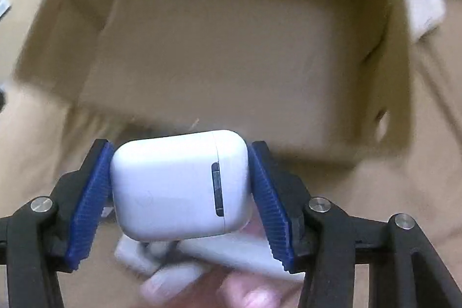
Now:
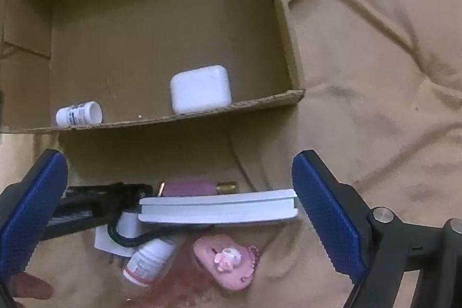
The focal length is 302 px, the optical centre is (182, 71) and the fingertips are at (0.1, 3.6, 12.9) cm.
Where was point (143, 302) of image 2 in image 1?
out of view
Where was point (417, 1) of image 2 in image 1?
out of view
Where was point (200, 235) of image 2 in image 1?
[231, 268]
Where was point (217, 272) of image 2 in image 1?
out of view
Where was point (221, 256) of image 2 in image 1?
[248, 295]
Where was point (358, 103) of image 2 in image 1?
[408, 181]
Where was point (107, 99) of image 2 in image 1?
[161, 95]
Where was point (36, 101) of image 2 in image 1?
[78, 65]
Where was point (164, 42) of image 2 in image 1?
[241, 55]
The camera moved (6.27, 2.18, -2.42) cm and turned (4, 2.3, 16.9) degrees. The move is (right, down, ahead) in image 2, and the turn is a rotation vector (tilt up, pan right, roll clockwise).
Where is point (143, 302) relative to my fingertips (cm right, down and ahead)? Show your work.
Match in image 1: out of view, so can't triangulate
Depth ≈ 20.8 cm
Right of the camera ≈ -3.4 cm
Down from the camera ≈ 20.5 cm
Offset = (right, down, depth) - fingertips = (-3.4, 20.5, 20.8) - (0.1, 3.6, 12.9) = (-3.5, 16.9, 7.9) cm
Is that point where the fingertips would close? no
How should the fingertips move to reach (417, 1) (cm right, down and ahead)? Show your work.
Match in image 1: out of view, so can't triangulate
Depth ≈ 21.8 cm
Right of the camera ≈ 22.7 cm
Down from the camera ≈ -6.8 cm
Offset = (right, down, depth) - fingertips = (22.7, -6.8, 21.8) - (0.1, 3.6, 12.9) = (22.6, -10.4, 8.9) cm
Is that point where the fingertips would close? no
